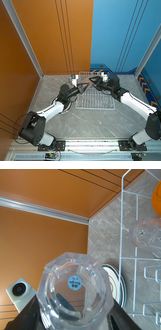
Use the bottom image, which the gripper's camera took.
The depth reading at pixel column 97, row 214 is 63.1 cm.
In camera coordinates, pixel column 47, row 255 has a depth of 66.2 cm.
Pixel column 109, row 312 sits 6.7 cm from the camera.
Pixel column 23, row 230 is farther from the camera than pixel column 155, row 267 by 31.8 cm.
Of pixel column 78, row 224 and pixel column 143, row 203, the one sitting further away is pixel column 78, row 224.
